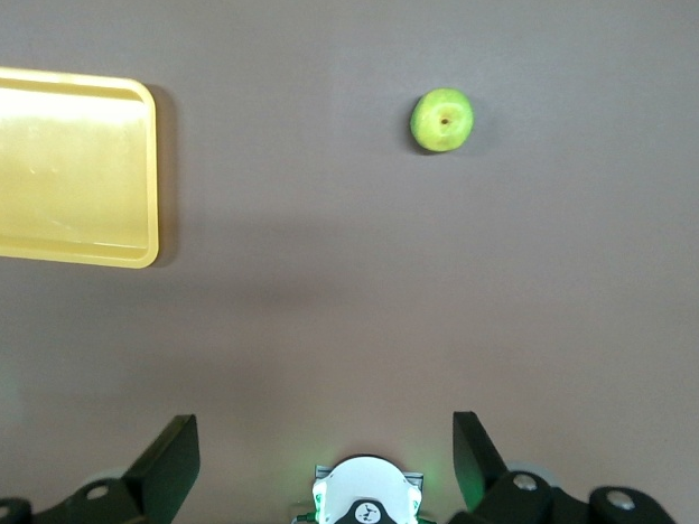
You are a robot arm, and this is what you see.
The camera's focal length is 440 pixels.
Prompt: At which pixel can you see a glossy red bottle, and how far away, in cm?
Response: I can't answer that: there isn't a glossy red bottle in the photo.

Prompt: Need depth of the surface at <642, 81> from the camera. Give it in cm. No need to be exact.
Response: 57 cm

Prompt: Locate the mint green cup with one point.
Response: I can't answer that: there isn't a mint green cup in the photo.

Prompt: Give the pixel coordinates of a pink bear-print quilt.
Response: I can't see the pink bear-print quilt here.

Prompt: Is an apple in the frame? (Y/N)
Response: Y

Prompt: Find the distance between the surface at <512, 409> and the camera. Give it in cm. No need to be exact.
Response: 71 cm

